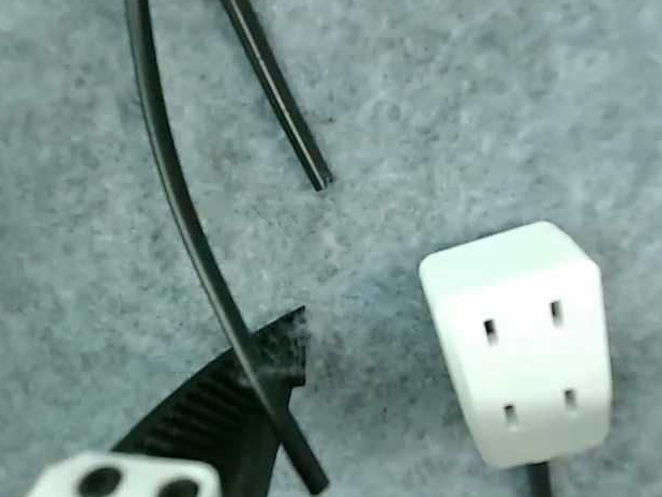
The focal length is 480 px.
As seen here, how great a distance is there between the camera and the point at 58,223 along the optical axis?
98 mm

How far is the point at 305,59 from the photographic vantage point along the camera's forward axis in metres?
0.085

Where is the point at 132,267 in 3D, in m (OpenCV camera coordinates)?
(-0.042, 0.004, 0.101)

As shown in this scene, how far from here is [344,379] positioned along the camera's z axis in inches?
4.36

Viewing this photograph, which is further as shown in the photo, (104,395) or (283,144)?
(104,395)

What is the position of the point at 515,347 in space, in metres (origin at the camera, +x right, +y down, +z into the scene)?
(0.032, 0.017, 0.085)

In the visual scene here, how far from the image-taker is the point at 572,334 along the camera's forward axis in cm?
8.3

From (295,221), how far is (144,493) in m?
0.053

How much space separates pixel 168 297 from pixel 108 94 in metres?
0.042

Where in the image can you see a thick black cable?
(183, 220)

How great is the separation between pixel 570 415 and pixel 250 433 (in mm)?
59

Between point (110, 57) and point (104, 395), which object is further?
point (104, 395)

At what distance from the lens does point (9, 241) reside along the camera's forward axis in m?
0.100

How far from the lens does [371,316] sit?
0.104 m

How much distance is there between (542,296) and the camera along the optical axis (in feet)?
0.265

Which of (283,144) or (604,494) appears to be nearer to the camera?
(283,144)

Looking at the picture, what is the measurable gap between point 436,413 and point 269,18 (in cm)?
9.1

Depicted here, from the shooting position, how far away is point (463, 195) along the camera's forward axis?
0.306ft
